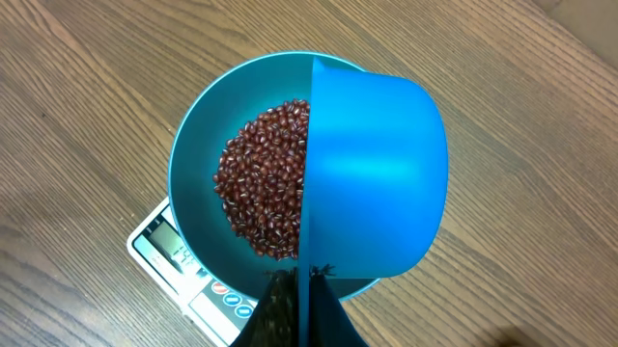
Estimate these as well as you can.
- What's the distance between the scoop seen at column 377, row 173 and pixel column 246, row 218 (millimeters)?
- 160 millimeters
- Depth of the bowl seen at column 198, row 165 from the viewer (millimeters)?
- 224 millimeters
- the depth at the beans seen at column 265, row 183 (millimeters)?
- 243 millimeters
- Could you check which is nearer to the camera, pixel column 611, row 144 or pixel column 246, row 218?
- Pixel column 246, row 218
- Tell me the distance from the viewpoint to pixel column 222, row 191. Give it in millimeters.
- 246 millimeters
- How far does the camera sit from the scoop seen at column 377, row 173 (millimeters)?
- 102 millimeters
